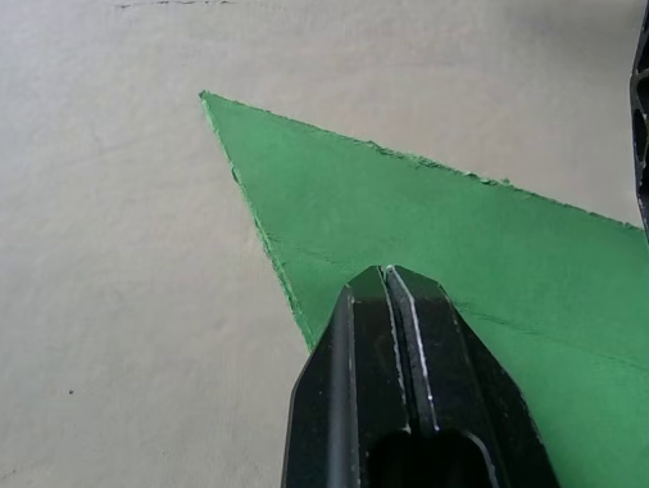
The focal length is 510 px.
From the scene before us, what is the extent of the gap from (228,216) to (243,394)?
1.51 inches

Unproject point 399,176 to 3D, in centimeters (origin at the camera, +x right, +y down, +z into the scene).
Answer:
(1.7, -1.5, 11.4)

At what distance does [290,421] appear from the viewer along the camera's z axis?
0.212 feet

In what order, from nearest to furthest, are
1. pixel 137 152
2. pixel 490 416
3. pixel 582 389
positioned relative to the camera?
pixel 490 416
pixel 582 389
pixel 137 152

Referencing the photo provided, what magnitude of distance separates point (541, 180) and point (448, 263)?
3.5cm

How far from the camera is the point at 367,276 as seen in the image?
9.1 centimetres

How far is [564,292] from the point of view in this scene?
0.097 metres

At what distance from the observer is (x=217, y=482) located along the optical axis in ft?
0.300

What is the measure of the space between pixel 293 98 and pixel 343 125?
1.6 cm

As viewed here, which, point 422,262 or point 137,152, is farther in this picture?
point 137,152

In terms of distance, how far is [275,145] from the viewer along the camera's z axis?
0.389 ft

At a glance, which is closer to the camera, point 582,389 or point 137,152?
point 582,389

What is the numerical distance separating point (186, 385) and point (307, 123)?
6.5 centimetres

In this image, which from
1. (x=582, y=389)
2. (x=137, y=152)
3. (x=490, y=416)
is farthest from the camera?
(x=137, y=152)

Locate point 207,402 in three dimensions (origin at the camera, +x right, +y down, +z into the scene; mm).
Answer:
(-22, 30, 97)

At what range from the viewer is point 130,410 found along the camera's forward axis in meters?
0.097

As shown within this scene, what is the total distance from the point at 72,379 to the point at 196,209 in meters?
0.042

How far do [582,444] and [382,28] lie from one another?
0.111 m

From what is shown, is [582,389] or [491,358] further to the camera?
[582,389]

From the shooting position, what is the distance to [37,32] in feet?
0.466

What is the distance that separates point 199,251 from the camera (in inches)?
4.31

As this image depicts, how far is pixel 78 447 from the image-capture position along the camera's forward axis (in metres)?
0.093

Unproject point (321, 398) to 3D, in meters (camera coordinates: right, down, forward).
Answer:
(0.000, 0.020, 0.064)
